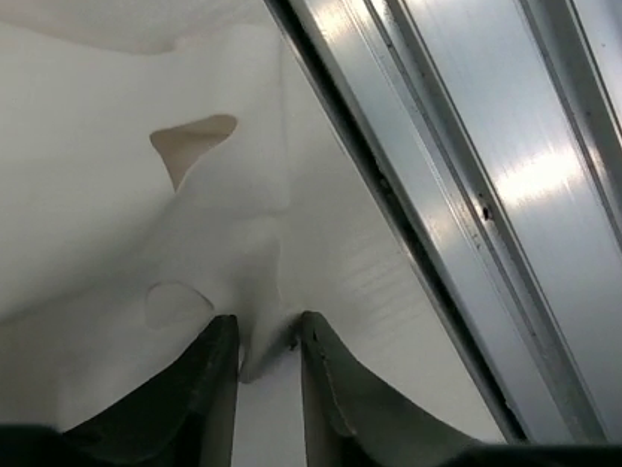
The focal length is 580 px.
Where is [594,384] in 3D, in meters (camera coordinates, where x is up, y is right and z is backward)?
(-0.041, 0.076, -0.161)

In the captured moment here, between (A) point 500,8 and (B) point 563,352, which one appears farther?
(B) point 563,352

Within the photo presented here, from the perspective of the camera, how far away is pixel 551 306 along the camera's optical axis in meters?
0.152

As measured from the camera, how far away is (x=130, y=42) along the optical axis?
0.123 m

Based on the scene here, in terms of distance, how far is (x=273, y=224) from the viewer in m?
0.138

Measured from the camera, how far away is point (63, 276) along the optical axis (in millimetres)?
134

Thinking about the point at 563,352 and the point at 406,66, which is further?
the point at 563,352

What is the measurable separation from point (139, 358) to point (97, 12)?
0.082m

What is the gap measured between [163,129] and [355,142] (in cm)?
4.5

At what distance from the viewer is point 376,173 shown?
142 millimetres

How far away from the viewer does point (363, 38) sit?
4.99 inches

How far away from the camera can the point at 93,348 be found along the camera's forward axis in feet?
0.469

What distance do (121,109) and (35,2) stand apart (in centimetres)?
2.8

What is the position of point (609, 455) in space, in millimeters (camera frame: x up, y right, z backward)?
(-13, 17, -34)

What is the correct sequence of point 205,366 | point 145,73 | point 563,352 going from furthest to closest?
point 563,352 → point 145,73 → point 205,366

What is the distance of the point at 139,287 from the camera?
0.454 feet

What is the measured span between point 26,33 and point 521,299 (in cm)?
13.1

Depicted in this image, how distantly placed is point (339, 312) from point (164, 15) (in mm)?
81

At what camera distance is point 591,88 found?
133 millimetres

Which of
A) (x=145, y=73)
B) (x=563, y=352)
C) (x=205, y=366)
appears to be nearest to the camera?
(x=205, y=366)

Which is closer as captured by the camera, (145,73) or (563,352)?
(145,73)

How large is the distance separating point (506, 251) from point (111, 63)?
0.334ft

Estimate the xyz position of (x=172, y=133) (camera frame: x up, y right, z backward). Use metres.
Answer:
(0.022, -0.031, -0.127)
